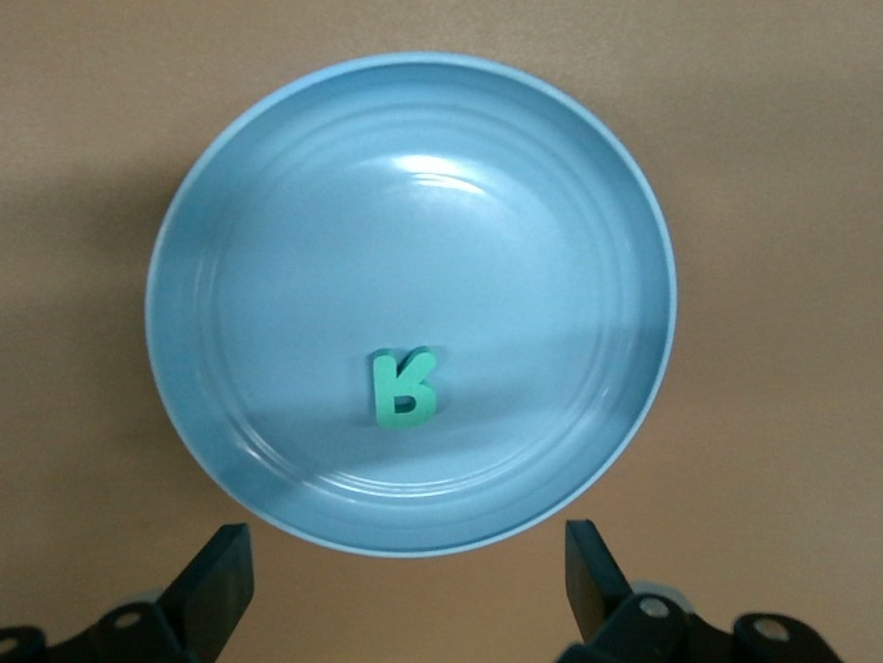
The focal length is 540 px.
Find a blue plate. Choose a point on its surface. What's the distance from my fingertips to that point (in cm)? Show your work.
Where the fingertips would meet: at (409, 528), depth ~ 16.4 cm
Blue plate: at (411, 282), depth ~ 21.1 cm
Forward = object depth - fingertip depth = 21.1 - 16.4 = 4.7 cm
Right of the fingertips ~ -0.2 cm
Down from the fingertips ~ -8.0 cm
Distance = sqrt(forward**2 + right**2 + down**2) = sqrt(4.7**2 + (-0.2)**2 + (-8.0)**2) = 9.3 cm
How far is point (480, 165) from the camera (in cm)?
19.9
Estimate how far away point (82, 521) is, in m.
0.23
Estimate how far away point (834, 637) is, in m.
0.33
